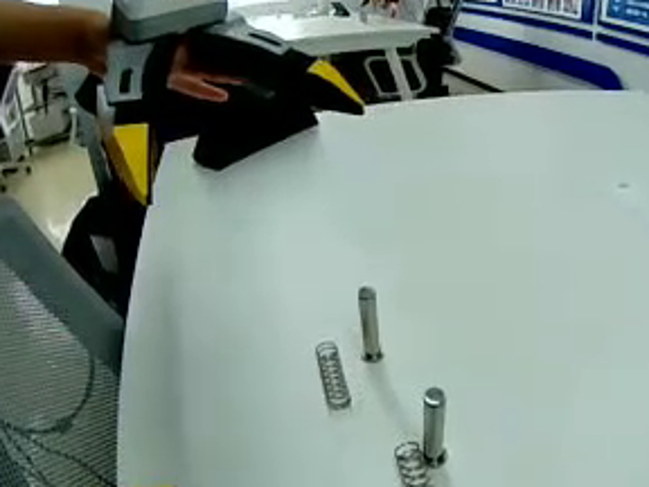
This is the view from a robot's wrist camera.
> how far away is the point at (206, 357) from the camera in this shot
Reply in plain English.
The camera is separated from the point at (206, 357) by 13.8in.
> Estimate the real-world distance between the point at (113, 48) and the point at (206, 357). Reply in plain English.
The point at (113, 48) and the point at (206, 357) sit about 9.0in from each other.
> Which of the point at (501, 343) and the point at (354, 34) is at the greater distance from the camera? Reply in plain English.
Of the point at (501, 343) and the point at (354, 34), the more distant from the viewpoint is the point at (354, 34).
> For this image, determine the depth of the point at (600, 46). Reply in plain English.
The point at (600, 46) is at a depth of 94.6in.
> camera to the point at (316, 445) distance pls
Reply in plain English.
Looking through the camera, the point at (316, 445) is about 10.7in away.
> Can you tell how far the point at (113, 48) is from the camera? Reply in plain English.
The point at (113, 48) appears at a camera distance of 10.8in.
